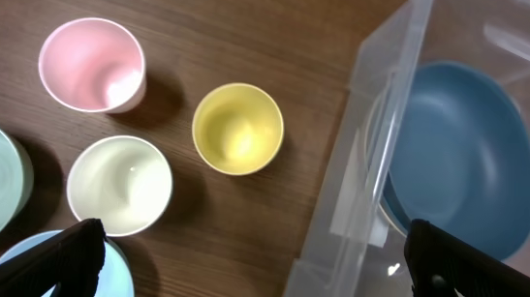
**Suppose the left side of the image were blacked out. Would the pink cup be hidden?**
yes

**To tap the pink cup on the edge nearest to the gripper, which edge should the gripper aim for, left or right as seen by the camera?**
right

